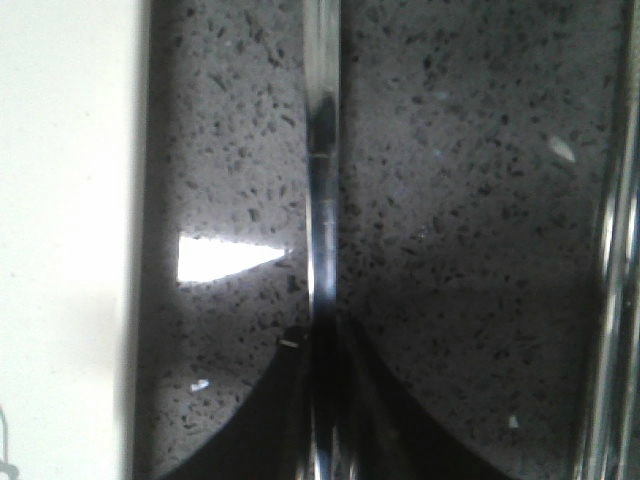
[INFO] the surface at (x=582, y=117) distance to camera: 115 mm.
[INFO] the surface at (x=287, y=130) distance from lens: 120 mm.
[INFO] the surface at (x=56, y=34) depth: 119 mm.
[INFO] distance from camera to the surface at (x=483, y=25): 113 mm.
